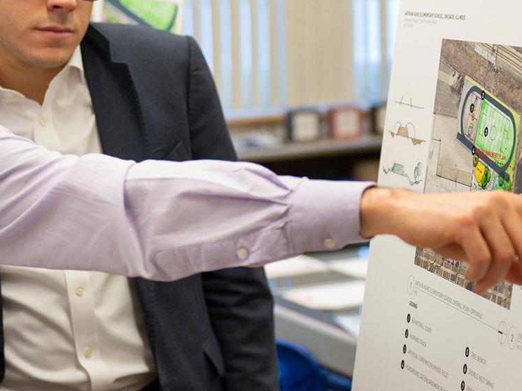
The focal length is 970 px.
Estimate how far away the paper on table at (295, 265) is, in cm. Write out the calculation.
Edge pixels: (265, 273), (326, 264)
Real size ≈ 21.7 cm
Apparent size = √((326 - 265)² + (273 - 264)²) = 62 px
Distance = focal length · real size / apparent size = 970 · 21.7 / 62 = 339.5 cm
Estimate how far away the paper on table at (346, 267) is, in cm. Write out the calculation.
Edge pixels: (331, 264), (367, 264)
Real size ≈ 12.9 cm
Apparent size = 367 - 331 = 36 px
Distance = focal length · real size / apparent size = 970 · 12.9 / 36 = 347.6 cm
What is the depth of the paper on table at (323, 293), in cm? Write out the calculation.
Edge pixels: (282, 297), (364, 286)
Real size ≈ 25.3 cm
Apparent size = √((364 - 282)² + (297 - 286)²) = 83 px
Distance = focal length · real size / apparent size = 970 · 25.3 / 83 = 295.7 cm
